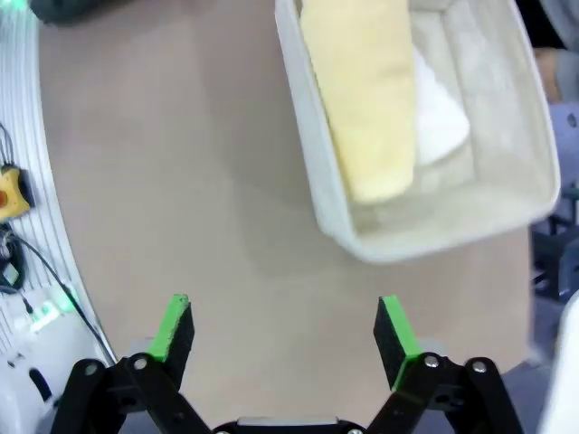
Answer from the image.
what depth is the white towel at <439, 112> at
A: 17.8 centimetres
B: 48.3 centimetres
C: 29.4 centimetres
C
Quick one: depth of point <521, 275>?
A: 37.8 centimetres
B: 76.5 centimetres
A
Point <411, 237> and point <383, 382>: which of them is farther from the lens?
A: point <383, 382>
B: point <411, 237>
A
Depth reading at point <273, 281>?
A: 62.4 centimetres
B: 21.6 centimetres
C: 36.7 centimetres
D: 106.0 centimetres
C
What distance separates point <255, 334> from the camera?
A: 61.4 centimetres
B: 162.8 centimetres
C: 37.7 centimetres
D: 100.0 centimetres
C
